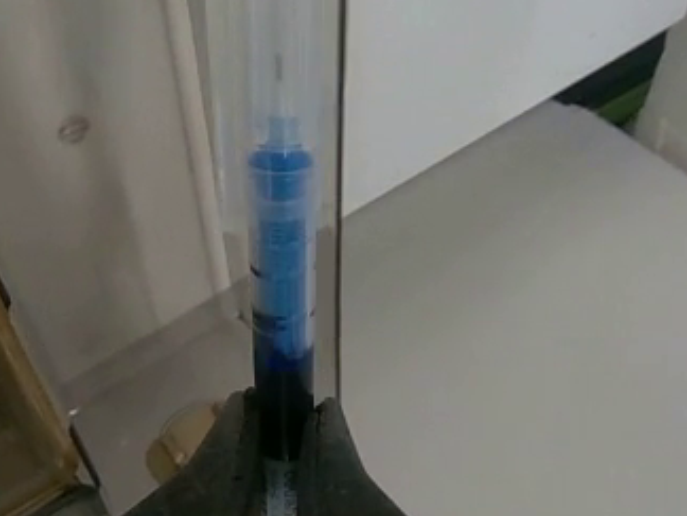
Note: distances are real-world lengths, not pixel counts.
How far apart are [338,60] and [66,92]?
8.6 centimetres

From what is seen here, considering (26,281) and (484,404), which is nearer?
(26,281)

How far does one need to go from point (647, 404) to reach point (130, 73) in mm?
236

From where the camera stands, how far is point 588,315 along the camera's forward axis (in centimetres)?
35.7

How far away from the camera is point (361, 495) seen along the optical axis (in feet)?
0.30

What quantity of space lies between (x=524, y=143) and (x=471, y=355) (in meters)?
0.14

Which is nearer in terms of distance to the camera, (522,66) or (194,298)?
(194,298)

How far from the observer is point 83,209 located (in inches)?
8.83

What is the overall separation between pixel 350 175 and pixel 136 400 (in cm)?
10.9

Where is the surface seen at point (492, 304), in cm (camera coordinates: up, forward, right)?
(-2.0, 36.0, 6.4)

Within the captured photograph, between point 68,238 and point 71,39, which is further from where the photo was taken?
point 68,238

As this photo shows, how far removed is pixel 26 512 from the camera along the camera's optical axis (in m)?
0.18

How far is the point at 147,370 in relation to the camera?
289mm

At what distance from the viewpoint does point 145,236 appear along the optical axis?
24.6 cm

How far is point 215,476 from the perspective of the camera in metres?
0.10

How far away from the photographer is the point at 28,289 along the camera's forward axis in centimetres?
22.9

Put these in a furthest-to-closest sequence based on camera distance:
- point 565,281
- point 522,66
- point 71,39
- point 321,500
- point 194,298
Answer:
point 565,281 → point 522,66 → point 194,298 → point 71,39 → point 321,500

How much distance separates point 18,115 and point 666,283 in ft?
0.93

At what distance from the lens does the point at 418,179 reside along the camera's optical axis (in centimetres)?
40.6

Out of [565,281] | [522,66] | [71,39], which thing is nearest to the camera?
[71,39]

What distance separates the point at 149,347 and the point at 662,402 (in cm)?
20.0

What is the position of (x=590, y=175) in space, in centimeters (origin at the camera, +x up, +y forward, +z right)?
(4.0, 41.3, 12.1)

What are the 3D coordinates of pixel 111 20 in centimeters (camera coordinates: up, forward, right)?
(5.5, 19.3, -5.4)
